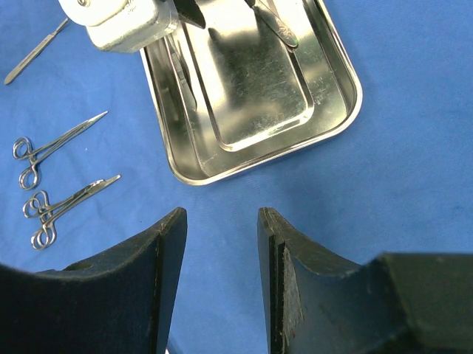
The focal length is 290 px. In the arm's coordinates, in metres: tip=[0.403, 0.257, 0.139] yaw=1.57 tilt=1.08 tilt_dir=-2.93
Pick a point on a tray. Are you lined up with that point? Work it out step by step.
Tray: at (242, 99)
Spot straight below the gripper: (270, 218)
Offset right in the picture ~ -0.025 m
Offset up in the picture ~ 0.112 m
Picture right, in the arm's axes = (cos(yaw), sin(yaw)) = (cos(1.57), sin(1.57)) = (0.001, 1.000)
Picture up, in the arm's axes = (-sin(yaw), cos(yaw)) = (-1.000, 0.001)
Move = offset right * picture right + offset up * picture up = -0.025 * (0.001, 1.000) + 0.112 * (-1.000, 0.001) = (-0.112, -0.025) m
New position = tip + move = (0.403, 0.257) + (-0.112, -0.025) = (0.291, 0.232) m
Length of the move = sqrt((-0.112)**2 + (-0.025)**2) = 0.115 m
Lined up (within 0.02 m)? 0.115 >= 0.02, so no
